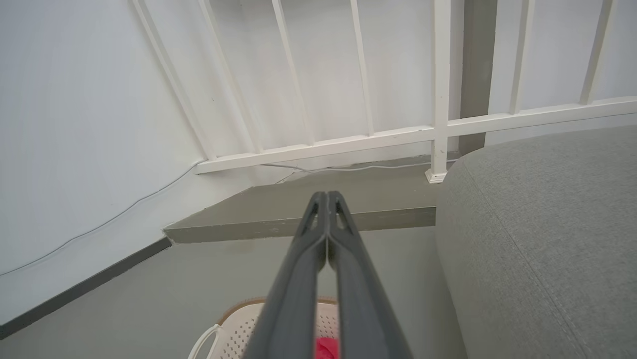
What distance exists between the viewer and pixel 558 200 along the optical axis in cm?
25.8

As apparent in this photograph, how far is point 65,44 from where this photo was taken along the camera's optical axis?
23.63 inches

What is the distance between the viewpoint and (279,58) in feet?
2.88

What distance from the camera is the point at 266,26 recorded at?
828 millimetres

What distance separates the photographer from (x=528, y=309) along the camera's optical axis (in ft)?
0.70

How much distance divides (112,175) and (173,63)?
0.40 meters

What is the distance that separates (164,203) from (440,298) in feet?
2.98

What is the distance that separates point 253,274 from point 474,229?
0.60 m

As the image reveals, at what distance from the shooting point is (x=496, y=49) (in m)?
0.73

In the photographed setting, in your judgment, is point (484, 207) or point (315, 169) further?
point (315, 169)

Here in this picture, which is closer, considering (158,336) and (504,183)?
(504,183)

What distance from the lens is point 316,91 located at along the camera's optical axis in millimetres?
936

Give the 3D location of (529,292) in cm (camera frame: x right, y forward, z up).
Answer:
(19.6, 21.9, -10.5)

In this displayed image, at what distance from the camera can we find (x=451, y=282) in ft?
1.32

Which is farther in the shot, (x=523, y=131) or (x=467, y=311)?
(x=523, y=131)

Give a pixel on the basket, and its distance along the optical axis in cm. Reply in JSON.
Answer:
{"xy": [239, 324], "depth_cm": 47.0}

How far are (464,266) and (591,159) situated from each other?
20.2 cm

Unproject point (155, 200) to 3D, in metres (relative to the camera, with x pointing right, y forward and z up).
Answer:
(-0.575, 0.852, -0.073)
